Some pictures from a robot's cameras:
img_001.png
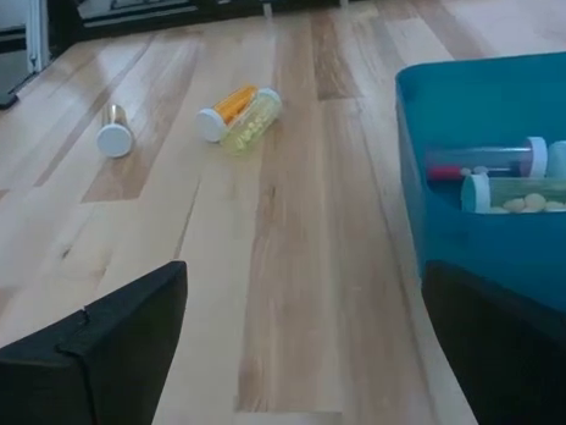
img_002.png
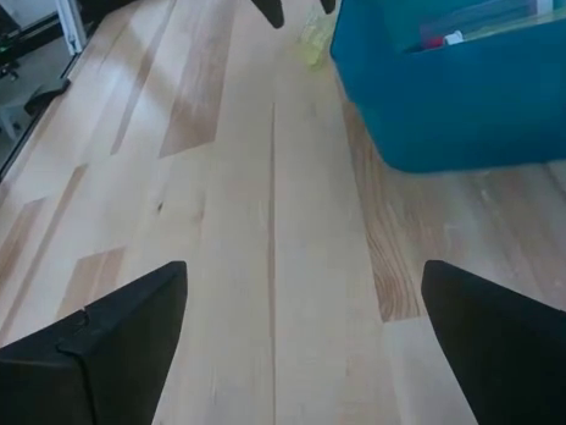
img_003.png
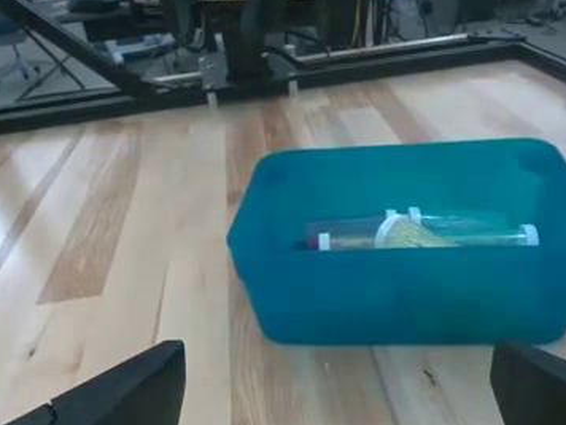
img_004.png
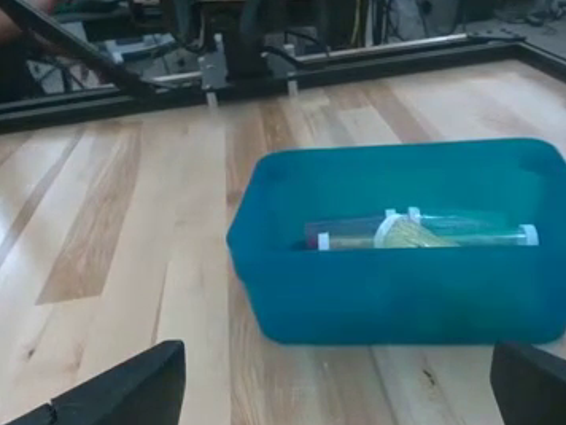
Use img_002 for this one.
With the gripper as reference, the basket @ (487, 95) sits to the right.
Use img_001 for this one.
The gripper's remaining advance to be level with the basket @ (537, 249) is 3.4 centimeters.
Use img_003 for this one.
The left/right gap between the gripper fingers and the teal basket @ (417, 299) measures 5.3 centimeters right.
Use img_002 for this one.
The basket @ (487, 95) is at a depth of 14.3 centimeters.
